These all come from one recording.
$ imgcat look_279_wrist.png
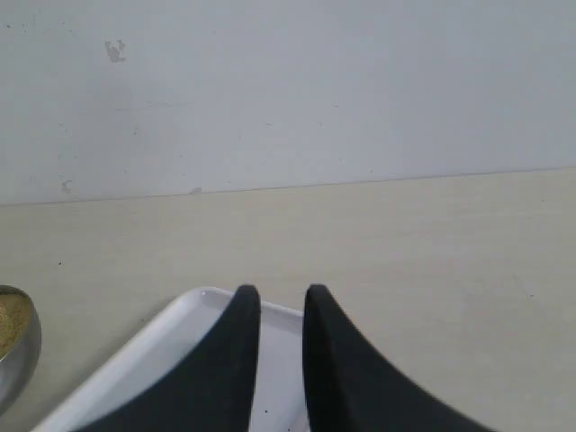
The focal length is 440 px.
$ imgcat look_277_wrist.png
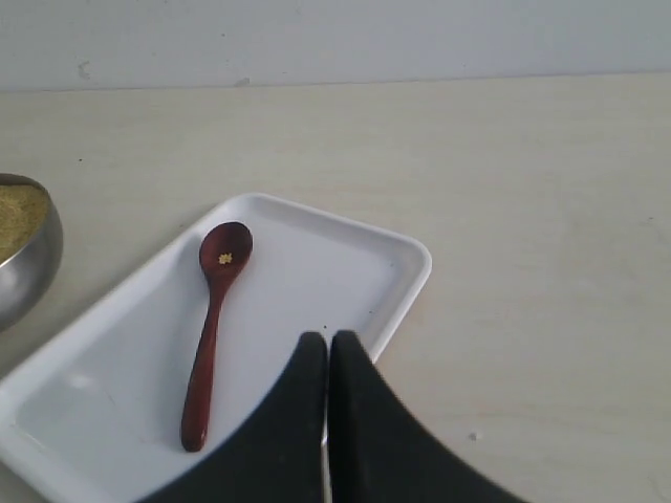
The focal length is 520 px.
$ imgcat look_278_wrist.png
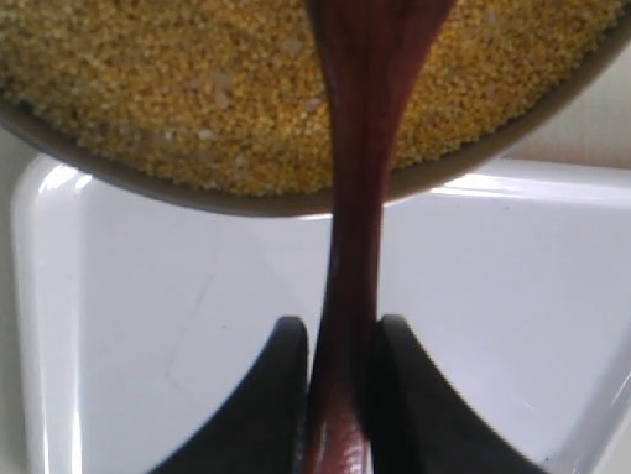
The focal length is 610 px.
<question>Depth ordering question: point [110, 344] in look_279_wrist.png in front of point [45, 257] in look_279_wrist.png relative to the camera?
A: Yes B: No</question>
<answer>A</answer>
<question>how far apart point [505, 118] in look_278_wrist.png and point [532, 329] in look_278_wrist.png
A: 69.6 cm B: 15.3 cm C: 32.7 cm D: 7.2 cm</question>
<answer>B</answer>
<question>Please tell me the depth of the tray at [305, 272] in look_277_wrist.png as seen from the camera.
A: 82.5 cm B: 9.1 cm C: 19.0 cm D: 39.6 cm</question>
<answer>D</answer>
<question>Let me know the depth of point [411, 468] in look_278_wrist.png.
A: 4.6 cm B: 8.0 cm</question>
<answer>B</answer>
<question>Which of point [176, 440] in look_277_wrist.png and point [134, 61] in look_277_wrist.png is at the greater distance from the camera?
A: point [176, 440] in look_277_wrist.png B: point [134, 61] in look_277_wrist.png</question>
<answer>B</answer>
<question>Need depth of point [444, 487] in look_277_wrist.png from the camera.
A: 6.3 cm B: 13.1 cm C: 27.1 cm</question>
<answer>A</answer>
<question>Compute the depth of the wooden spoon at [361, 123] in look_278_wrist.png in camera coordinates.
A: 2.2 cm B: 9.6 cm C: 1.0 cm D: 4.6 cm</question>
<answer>B</answer>
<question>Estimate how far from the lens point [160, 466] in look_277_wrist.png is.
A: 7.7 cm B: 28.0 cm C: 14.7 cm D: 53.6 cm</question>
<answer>B</answer>
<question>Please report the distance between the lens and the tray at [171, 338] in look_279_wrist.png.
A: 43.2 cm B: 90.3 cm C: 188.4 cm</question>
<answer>A</answer>
